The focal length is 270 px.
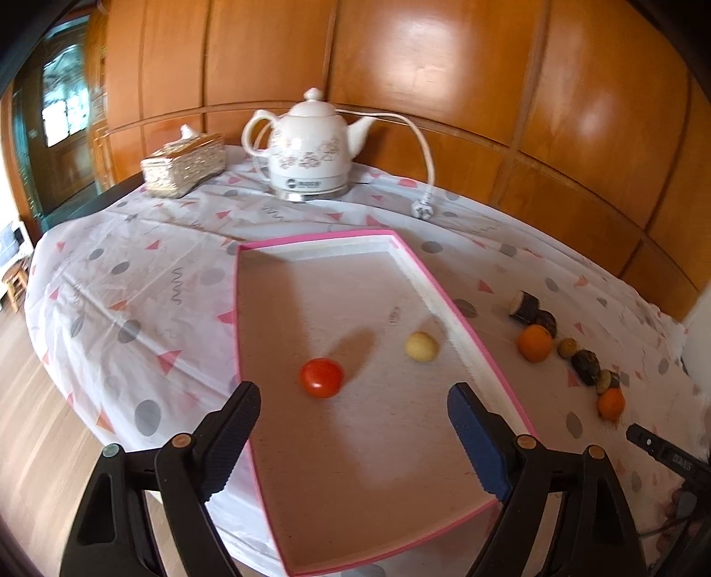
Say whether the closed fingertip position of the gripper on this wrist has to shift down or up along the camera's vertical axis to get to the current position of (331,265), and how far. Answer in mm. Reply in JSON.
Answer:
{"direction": "up", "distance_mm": 83}

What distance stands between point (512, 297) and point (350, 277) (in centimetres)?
21.5

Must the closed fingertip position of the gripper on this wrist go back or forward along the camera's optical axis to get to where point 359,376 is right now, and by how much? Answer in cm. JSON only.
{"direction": "forward", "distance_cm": 7.7}

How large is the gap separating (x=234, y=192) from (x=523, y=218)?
0.561 metres

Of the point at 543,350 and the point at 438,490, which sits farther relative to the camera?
the point at 543,350

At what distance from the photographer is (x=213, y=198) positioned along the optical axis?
413mm

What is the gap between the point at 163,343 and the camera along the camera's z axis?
0.203 meters

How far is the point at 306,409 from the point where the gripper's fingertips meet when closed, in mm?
72

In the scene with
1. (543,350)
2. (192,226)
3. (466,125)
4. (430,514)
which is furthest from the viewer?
(466,125)

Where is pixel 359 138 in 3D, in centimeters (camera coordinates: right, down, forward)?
(1.1, -28.9, 39.6)

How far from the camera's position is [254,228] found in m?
0.349

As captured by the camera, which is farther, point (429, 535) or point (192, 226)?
point (192, 226)

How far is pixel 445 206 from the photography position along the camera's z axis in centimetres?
47.4

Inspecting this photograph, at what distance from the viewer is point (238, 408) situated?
8.9 cm

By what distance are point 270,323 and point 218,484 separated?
17.8 cm

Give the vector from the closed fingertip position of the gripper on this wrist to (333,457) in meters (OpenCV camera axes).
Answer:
(-0.013, 0.063, 0.030)

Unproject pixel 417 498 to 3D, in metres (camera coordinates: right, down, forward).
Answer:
(0.043, 0.124, 0.144)

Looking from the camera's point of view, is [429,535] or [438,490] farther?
[438,490]

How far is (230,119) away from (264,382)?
67.5 centimetres

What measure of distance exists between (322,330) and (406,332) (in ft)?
0.248

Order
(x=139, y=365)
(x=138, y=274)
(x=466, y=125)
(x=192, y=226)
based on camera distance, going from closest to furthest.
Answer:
(x=139, y=365), (x=138, y=274), (x=192, y=226), (x=466, y=125)

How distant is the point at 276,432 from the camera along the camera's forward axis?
0.168 m

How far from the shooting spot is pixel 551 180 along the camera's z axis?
1.238ft

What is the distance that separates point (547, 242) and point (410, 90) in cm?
39.4

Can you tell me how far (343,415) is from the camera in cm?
18.3

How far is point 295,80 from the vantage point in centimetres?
41.6

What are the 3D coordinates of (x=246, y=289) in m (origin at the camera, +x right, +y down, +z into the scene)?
(-0.107, -0.020, 0.258)
